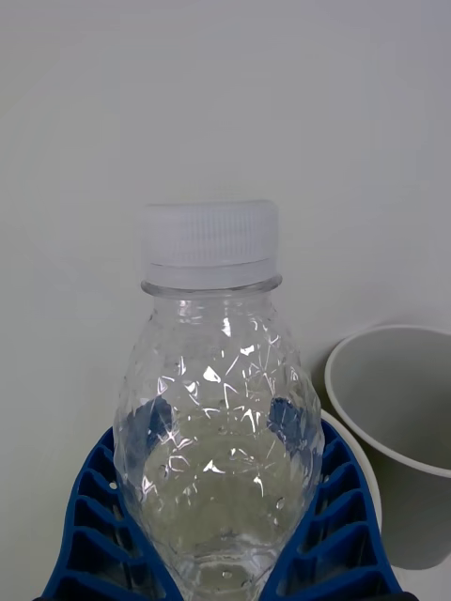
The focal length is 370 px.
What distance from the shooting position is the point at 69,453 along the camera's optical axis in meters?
0.34

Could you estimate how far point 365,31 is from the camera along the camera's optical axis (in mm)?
305

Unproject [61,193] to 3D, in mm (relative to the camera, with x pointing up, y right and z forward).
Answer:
(73, -109, 246)

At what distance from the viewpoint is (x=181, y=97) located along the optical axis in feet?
0.86

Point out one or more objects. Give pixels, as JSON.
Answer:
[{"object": "bottle", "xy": [217, 413]}]

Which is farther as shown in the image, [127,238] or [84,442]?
[84,442]

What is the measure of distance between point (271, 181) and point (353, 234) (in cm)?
12.0

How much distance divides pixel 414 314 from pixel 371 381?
10.6cm

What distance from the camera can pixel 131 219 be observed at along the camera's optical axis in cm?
27.4

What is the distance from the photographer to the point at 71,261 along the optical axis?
26.2 centimetres

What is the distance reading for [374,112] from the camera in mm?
337

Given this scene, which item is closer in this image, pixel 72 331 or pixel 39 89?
pixel 39 89

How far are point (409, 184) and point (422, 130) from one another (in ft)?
0.17

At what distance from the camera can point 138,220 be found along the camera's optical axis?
277 mm

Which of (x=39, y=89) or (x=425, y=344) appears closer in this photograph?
(x=39, y=89)

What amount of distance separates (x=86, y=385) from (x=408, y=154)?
381mm

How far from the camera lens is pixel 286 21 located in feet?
0.90

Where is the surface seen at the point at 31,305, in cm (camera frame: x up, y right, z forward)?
(-0.2, -13.7, 26.2)
